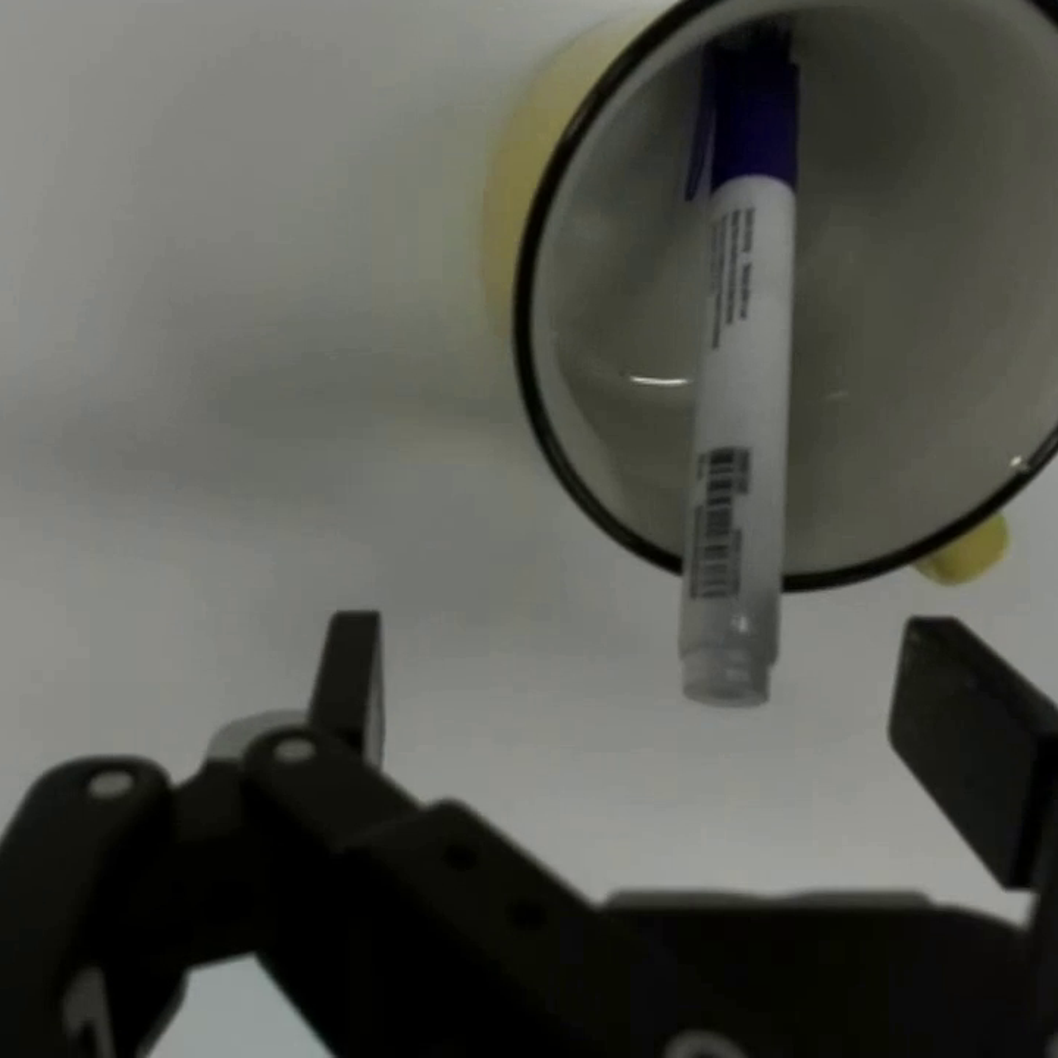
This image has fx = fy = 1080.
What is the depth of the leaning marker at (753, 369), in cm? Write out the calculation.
Physical size ≈ 1.4 cm
Opposite edges: (700, 368), (790, 370)
Apparent size = sqrt((790 - 700)^2 + (370 - 368)^2) = 90 px
Distance = focal length * physical size / apparent size = 1080 * 1.4 / 90 = 16.8 cm
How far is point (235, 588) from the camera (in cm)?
26.8
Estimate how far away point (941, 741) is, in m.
0.15
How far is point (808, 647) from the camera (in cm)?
29.1
